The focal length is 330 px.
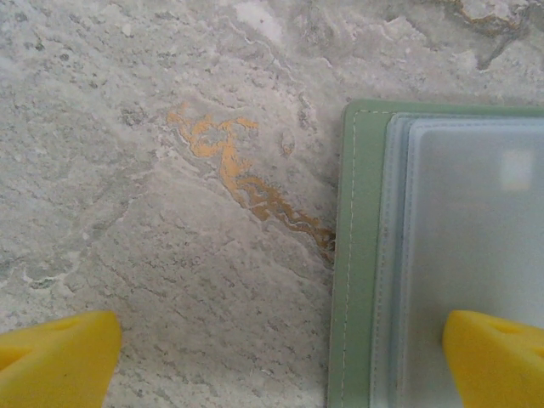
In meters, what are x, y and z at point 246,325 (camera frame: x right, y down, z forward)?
(-0.009, 0.038, 0.103)

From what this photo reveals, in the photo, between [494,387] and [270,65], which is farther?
[270,65]

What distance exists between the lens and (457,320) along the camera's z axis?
0.086 meters

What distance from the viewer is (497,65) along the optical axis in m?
0.099

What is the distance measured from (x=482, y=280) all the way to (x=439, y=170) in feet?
0.110

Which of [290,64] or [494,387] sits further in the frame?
[290,64]

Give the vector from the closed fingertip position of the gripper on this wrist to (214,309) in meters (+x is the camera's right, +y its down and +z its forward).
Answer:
(-0.020, -0.002, 0.010)

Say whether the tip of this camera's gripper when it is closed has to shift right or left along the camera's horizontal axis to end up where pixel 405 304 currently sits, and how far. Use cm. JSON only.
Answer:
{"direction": "right", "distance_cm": 3.6}

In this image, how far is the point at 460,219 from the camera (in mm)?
91

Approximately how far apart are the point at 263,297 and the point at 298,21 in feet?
0.276

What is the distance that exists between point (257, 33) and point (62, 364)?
99mm

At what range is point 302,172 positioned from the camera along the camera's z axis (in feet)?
0.332

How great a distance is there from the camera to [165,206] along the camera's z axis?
102 mm

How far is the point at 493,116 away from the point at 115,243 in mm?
119

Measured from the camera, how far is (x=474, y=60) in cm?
9.9

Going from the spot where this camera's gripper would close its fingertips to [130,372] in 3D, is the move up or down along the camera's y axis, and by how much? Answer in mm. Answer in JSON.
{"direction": "down", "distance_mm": 18}

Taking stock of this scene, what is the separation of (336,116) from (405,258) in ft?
0.151

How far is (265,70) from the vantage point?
100 mm

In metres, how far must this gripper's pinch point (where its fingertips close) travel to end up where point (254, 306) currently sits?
0.013

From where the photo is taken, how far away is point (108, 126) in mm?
102

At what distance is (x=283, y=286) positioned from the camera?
10.3cm

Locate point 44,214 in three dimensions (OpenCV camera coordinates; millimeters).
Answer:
(-72, 3, 103)

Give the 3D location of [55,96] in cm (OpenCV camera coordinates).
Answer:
(-6.8, -3.3, 10.2)

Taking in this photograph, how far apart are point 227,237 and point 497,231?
7.7cm
